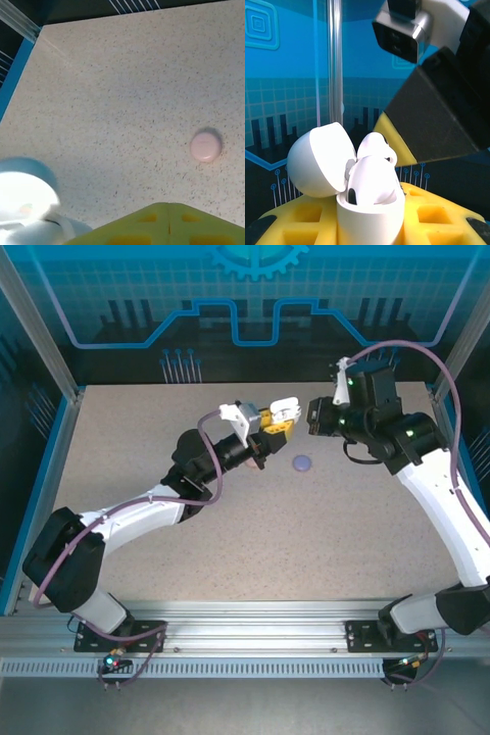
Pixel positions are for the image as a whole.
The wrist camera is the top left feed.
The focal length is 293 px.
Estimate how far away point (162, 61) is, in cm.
58.7
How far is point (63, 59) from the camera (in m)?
0.722
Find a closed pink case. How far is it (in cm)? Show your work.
Position in the image: (205, 146)
Edge pixels: (194, 157), (216, 136)
Size in pixels = √((216 - 194)² + (157 - 136)²) = 30 px
True size ≈ 4.8 cm
Depth = focal length · true size / size in pixels = 293 · 4.8 / 30 = 46.9 cm
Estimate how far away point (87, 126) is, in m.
0.597
